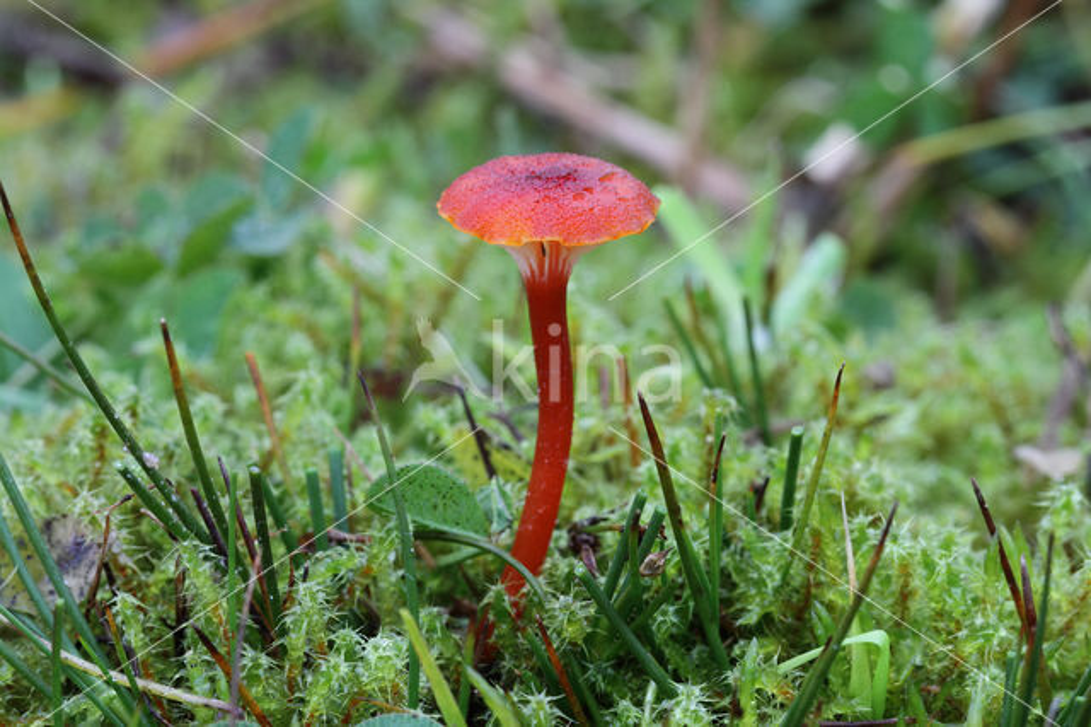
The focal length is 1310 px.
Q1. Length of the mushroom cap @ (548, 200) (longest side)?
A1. 23 mm end to end.

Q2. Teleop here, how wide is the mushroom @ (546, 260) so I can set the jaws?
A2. Something like 21 mm.

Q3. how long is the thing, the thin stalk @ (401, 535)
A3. Best guess, 36 mm.

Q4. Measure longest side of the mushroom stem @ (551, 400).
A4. 40 mm or so.

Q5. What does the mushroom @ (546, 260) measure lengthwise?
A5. Best guess, 47 mm.

